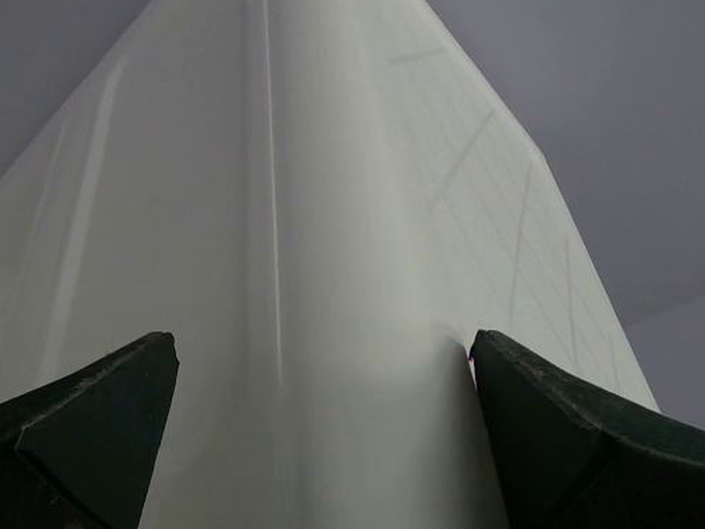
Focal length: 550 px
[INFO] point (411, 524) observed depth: 11.6 cm.
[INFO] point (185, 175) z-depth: 23.9 cm.
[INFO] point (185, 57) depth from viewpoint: 29.6 cm.
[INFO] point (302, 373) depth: 14.0 cm.
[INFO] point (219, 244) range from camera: 19.6 cm.
